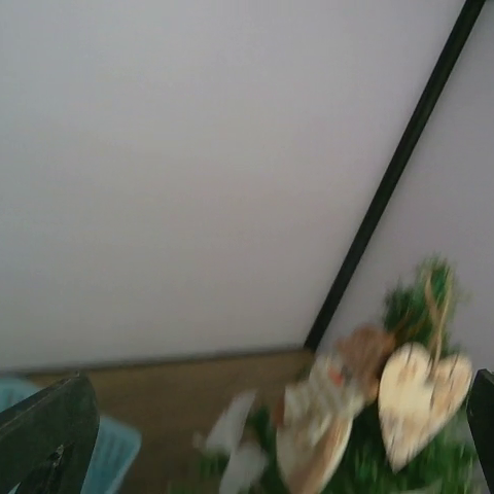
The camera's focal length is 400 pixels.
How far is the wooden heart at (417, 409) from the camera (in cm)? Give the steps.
Physical span ≈ 7.0 cm
Endpoints: (402, 466), (431, 361)
Apparent span = √((431 − 402)² + (466 − 361)²) = 109 px
Distance = focal length × physical span ÷ apparent span = 400 × 7.0 ÷ 109 = 25.7 cm
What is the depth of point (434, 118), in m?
0.948
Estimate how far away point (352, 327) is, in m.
1.059
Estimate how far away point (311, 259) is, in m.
0.993
